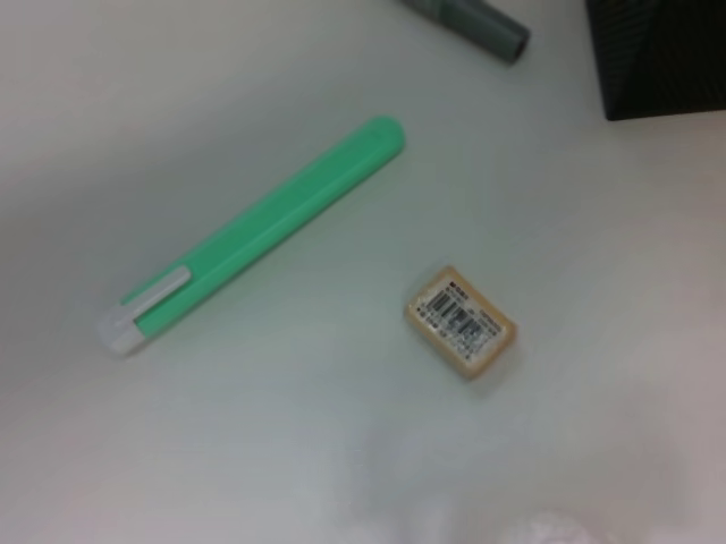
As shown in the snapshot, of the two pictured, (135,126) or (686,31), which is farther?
(135,126)

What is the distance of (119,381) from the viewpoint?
0.244 meters

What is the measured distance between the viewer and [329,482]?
229 millimetres

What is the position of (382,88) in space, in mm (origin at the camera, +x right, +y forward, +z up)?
(5, 271, 73)

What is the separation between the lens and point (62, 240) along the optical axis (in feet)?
0.858

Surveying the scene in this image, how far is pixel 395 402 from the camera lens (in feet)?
0.772

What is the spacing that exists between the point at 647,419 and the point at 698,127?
110 millimetres

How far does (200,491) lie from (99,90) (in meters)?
0.164

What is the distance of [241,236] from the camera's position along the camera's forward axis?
0.811 feet

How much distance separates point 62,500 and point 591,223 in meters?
0.207

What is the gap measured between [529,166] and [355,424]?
0.114 m

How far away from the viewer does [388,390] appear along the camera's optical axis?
23.7cm

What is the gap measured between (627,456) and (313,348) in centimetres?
11.0

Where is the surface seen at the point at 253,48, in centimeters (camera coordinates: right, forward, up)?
(-4.7, 28.1, 9.2)

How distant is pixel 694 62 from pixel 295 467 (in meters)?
0.187

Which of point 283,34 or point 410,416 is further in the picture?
point 283,34

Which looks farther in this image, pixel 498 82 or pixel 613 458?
pixel 498 82

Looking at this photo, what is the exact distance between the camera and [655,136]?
0.257m

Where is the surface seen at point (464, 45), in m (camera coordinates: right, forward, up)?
(0.037, 0.274, 0.090)

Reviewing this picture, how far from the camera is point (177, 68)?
0.280m

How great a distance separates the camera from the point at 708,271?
241mm
